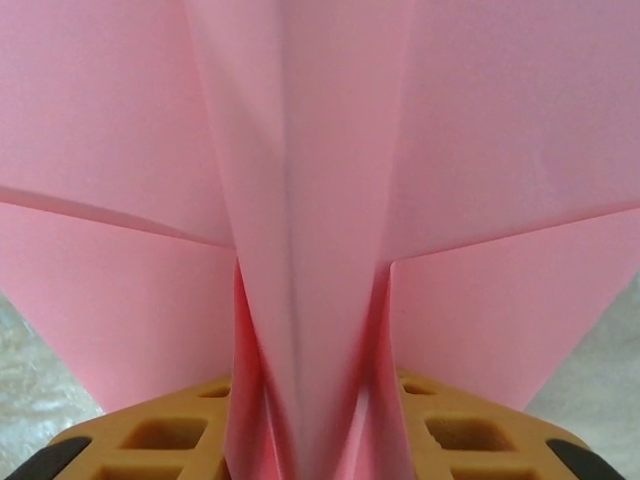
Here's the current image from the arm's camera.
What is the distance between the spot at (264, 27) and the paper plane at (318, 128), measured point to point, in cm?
about 2 cm
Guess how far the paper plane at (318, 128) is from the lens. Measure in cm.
about 8 cm
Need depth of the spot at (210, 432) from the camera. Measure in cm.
about 7 cm
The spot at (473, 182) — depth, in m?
about 0.08 m
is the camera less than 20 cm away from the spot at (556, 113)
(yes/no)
yes
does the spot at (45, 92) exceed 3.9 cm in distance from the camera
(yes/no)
yes
